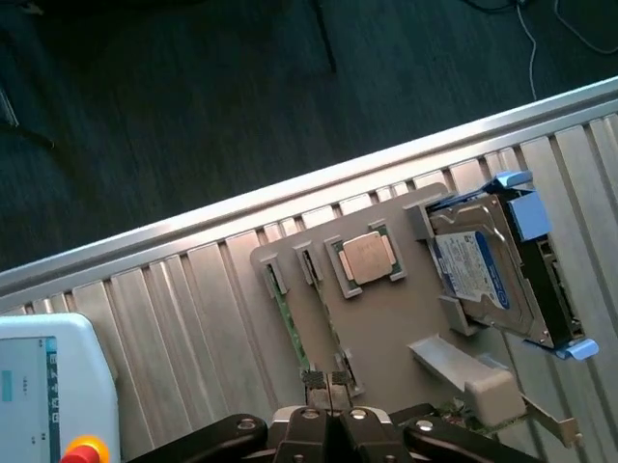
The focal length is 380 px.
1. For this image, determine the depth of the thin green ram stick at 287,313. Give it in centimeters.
It's roughly 35.8 cm from the lens.
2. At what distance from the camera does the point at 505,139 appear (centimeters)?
39.5 cm or so.
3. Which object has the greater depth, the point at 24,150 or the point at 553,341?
The point at 24,150 is farther.
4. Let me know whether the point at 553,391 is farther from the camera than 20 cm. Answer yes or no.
yes
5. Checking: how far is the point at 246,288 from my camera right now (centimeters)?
37.7 cm.
